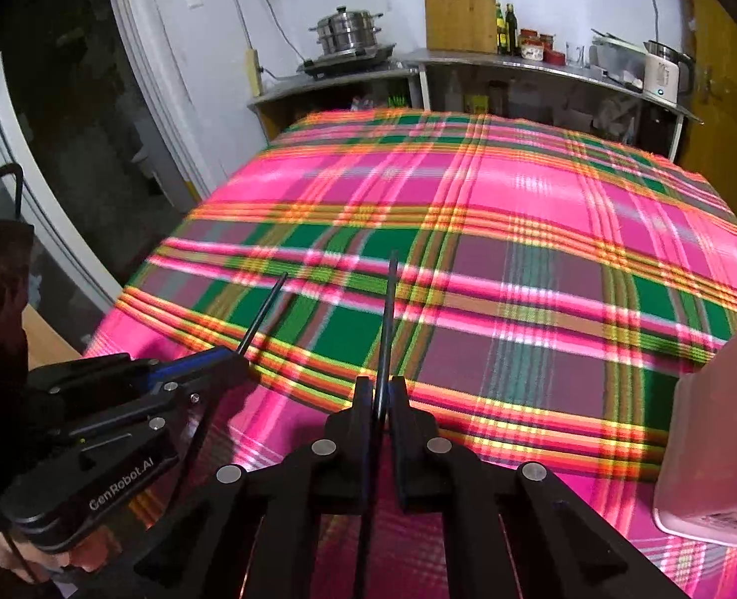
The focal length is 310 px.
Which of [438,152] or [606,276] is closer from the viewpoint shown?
[606,276]

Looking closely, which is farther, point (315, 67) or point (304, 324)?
point (315, 67)

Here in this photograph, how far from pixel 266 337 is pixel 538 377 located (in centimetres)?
16.3

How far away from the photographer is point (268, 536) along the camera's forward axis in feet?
0.151

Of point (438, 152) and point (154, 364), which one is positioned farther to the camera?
point (438, 152)

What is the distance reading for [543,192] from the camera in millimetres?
224

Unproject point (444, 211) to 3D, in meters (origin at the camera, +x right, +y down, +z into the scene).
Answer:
(0.058, -0.069, 0.227)

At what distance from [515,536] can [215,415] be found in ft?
0.558

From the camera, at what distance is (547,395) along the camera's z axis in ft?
0.426

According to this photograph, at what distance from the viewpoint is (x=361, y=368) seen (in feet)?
0.538

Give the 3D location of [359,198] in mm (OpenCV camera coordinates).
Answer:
(-9, -90, 265)

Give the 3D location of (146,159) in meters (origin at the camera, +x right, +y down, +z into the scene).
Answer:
(-1.716, -1.095, 1.722)

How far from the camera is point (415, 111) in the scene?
419mm

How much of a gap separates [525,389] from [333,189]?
0.245 m

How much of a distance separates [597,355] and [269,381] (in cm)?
19.0

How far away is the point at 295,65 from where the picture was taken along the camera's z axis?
1.196 meters

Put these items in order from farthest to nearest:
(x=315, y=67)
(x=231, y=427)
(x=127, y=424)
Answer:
(x=315, y=67), (x=231, y=427), (x=127, y=424)

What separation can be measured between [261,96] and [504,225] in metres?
1.284

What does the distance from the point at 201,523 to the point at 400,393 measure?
0.255 ft

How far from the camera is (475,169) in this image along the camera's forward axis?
0.262m

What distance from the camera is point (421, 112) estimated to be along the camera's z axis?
414 millimetres

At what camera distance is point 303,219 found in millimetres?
265

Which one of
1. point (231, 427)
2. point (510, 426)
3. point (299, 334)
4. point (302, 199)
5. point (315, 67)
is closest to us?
point (510, 426)
